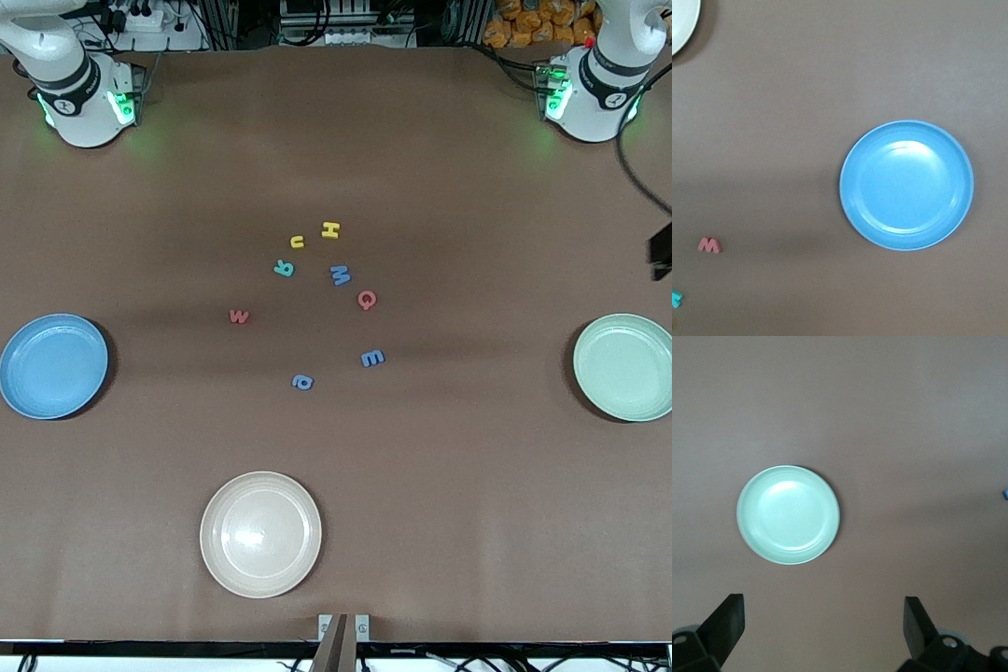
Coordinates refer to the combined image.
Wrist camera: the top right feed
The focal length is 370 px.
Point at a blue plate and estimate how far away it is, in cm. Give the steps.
Pixel: (906, 185)
Opposite edges: (839, 185), (974, 185)
Size in pixels = 974 − 839 = 135 px
True size ≈ 20.0 cm
Depth = focal length × true size / size in pixels = 370 × 20.0 / 135 = 54.8 cm
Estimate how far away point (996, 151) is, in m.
0.551
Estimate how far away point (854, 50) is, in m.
0.537
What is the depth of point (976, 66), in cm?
52.8
